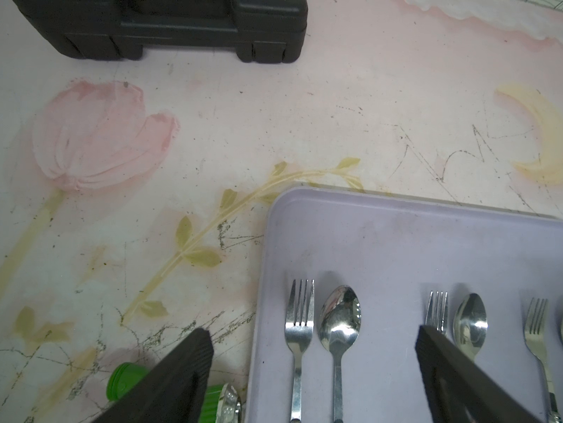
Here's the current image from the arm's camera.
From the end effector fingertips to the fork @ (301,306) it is 111 millimeters.
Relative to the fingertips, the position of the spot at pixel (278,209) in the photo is higher.
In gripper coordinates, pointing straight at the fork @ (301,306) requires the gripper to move down.
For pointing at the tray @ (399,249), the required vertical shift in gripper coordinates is down.
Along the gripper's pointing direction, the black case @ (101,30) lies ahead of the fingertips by 182 millimeters.
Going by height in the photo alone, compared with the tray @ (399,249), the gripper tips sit lower.
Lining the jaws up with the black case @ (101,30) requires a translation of 182 millimeters to the left and 123 millimeters up.
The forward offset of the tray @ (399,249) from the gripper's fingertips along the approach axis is 134 millimeters.
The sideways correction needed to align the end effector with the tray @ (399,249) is 86 millimeters to the right.
